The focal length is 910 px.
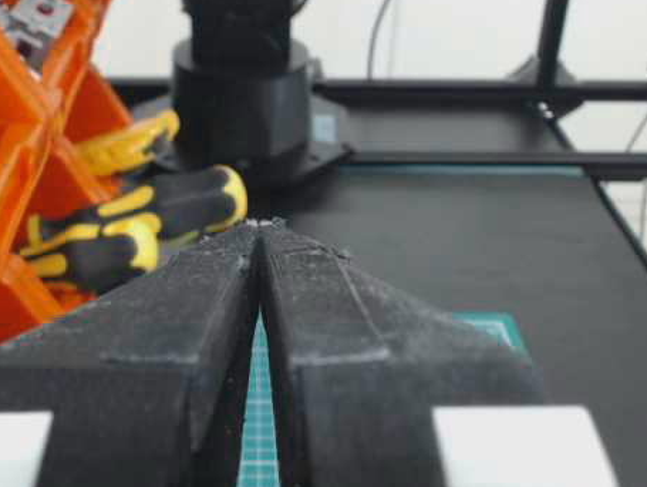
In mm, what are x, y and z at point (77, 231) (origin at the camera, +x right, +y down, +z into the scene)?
(-104, -5, 383)

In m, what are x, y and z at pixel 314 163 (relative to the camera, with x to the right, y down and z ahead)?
(-0.008, -0.066, 0.752)

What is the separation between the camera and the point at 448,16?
169.0 centimetres

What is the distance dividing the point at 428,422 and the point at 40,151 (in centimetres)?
24.3

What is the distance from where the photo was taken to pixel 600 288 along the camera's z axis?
66.8 centimetres

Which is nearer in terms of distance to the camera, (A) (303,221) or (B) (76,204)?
(B) (76,204)

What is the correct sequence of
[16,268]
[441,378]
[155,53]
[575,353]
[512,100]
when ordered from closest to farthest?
[441,378] < [16,268] < [575,353] < [512,100] < [155,53]

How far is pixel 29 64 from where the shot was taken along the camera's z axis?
1.179 feet

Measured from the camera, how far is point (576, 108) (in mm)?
931

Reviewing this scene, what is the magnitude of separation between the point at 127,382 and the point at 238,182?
12.56 inches

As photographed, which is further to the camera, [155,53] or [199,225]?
[155,53]

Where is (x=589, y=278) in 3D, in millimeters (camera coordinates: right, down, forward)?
(191, 25, 677)

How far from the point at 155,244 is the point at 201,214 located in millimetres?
27

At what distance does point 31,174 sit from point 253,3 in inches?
18.61

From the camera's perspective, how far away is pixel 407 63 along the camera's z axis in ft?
5.673

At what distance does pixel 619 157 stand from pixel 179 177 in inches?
20.44

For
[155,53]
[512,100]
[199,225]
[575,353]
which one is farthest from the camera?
[155,53]

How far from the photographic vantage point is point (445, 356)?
9.9 cm

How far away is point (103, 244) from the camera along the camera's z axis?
0.375 metres

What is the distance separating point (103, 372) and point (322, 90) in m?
0.814

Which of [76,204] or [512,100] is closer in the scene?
[76,204]

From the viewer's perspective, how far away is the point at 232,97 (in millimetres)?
730

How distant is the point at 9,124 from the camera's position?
0.305 m
